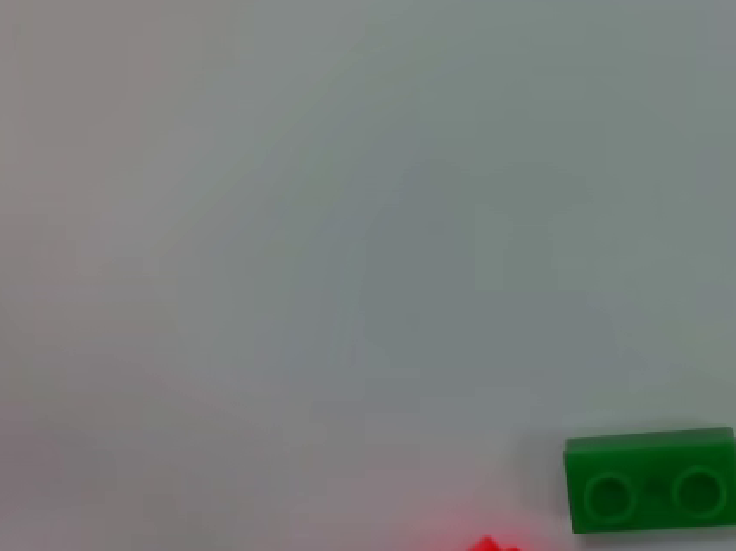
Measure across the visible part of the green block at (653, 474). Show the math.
Real span ≈ 1.6 cm
Edge pixels: (651, 434), (657, 527)
Span in the image = √((657 − 651)² + (527 − 434)²) = 93 px
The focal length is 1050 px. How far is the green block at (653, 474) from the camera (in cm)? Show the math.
Depth = focal length × real span / span in the image = 1050 × 1.6 / 93 = 18.1 cm
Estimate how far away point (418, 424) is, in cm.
20.6
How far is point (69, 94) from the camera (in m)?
0.210
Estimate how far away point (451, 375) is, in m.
0.204
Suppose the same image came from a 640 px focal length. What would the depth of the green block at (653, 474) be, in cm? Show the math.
Depth = focal length × real span / span in the image = 640 × 1.6 / 93 = 11.0 cm
